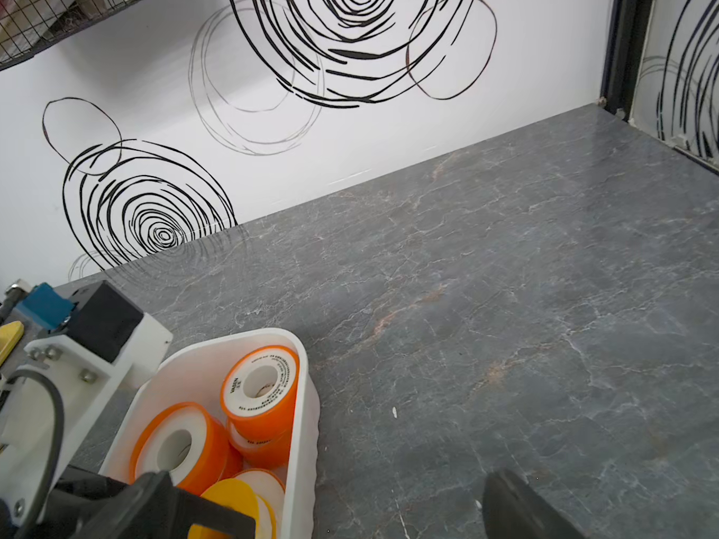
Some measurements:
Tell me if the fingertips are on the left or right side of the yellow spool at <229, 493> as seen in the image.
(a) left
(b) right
b

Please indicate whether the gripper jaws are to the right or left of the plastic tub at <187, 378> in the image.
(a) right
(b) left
a

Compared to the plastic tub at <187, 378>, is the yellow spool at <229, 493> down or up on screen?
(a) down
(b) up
a

